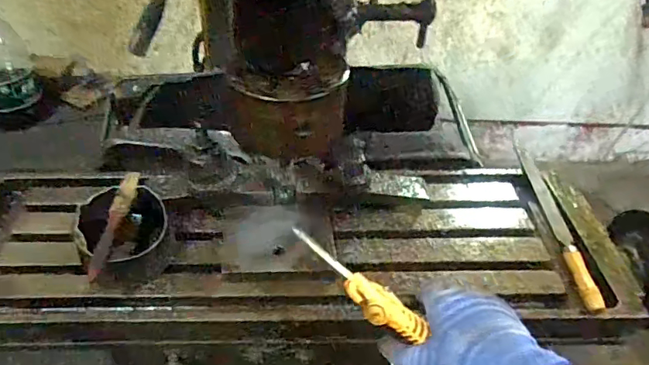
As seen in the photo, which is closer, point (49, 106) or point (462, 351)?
point (462, 351)

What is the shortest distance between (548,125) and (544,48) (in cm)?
34.1

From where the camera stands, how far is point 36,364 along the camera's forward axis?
0.555 meters

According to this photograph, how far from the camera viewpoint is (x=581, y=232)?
665 millimetres

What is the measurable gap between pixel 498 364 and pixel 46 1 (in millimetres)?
1855

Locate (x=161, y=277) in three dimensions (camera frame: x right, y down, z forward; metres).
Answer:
(-0.187, 0.109, 0.551)

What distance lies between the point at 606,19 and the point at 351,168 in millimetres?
1573

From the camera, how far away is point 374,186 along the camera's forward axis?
0.631 m

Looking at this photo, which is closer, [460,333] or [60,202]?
[460,333]

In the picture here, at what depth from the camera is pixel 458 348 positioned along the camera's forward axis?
406mm

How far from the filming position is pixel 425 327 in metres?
0.438

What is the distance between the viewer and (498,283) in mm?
604

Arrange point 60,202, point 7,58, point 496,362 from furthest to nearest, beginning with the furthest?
point 7,58, point 60,202, point 496,362

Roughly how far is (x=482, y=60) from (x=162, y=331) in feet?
5.156

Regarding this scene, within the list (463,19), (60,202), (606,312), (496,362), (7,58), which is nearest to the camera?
(496,362)

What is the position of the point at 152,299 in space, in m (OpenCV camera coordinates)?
(-0.191, 0.130, 0.534)

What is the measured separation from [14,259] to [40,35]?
1.466 metres

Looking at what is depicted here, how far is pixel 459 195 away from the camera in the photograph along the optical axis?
70.4 centimetres

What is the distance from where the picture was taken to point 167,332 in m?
0.668

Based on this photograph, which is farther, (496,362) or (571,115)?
(571,115)

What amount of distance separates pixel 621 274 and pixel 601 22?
1479 millimetres

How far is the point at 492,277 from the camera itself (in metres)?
0.606

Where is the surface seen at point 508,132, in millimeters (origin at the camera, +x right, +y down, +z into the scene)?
(730, -197, 2109)
